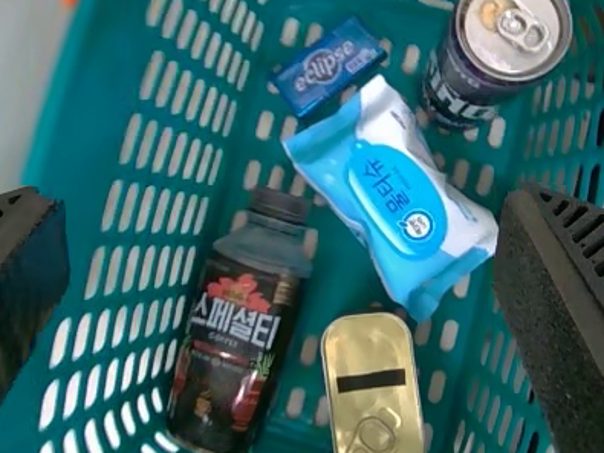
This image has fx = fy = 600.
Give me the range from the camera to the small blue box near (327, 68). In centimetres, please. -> approx. 41.3 centimetres
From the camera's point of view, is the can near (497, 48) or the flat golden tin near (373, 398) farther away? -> the flat golden tin
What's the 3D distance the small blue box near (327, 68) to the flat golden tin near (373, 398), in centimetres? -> approx. 21.6 centimetres
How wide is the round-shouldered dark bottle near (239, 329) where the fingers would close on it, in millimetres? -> approx. 62 millimetres
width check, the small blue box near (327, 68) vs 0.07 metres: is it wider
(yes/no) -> no
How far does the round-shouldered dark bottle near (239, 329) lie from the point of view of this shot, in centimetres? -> approx. 35.5 centimetres
